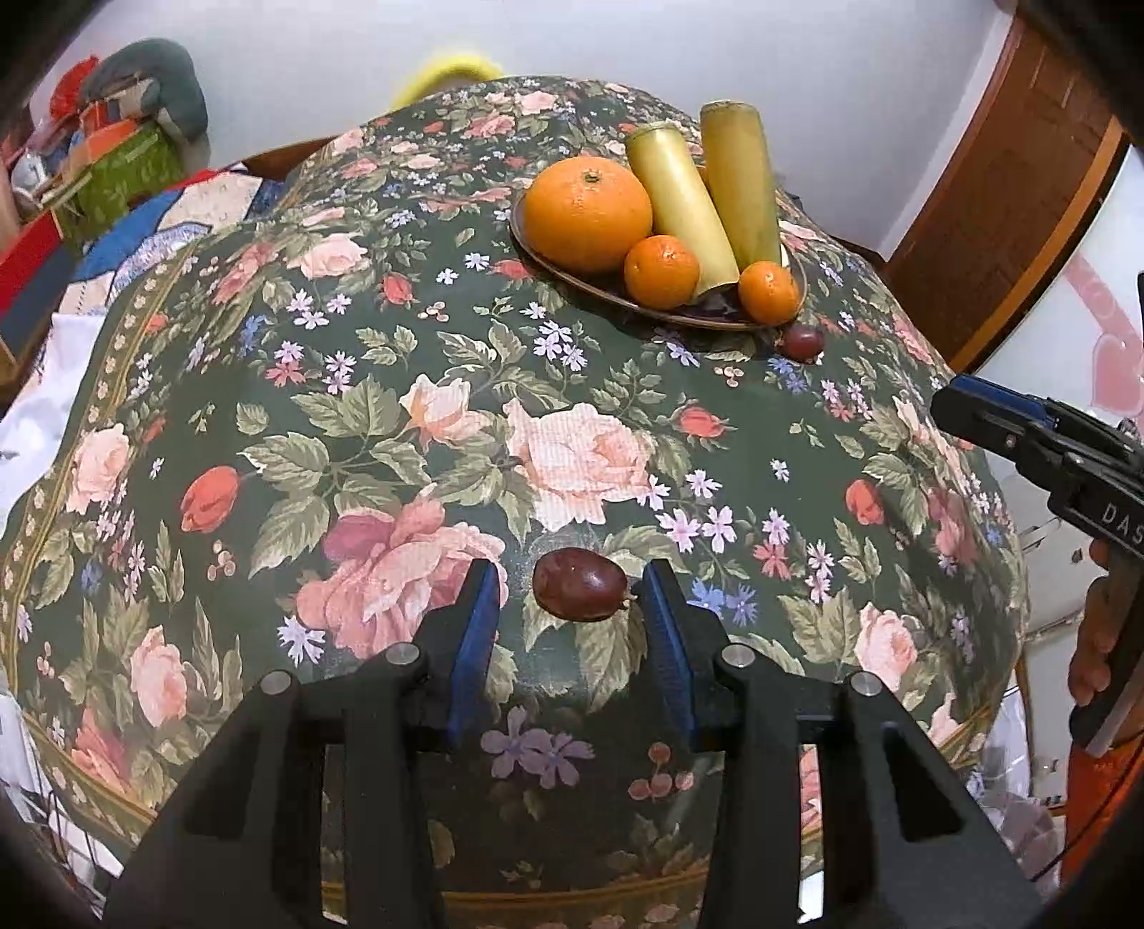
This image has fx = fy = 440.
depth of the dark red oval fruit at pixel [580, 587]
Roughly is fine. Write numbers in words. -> one hundred twenty millimetres
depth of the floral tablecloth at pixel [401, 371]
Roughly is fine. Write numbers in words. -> one hundred sixty-seven millimetres
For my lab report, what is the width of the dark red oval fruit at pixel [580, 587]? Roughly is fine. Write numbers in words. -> twenty-eight millimetres
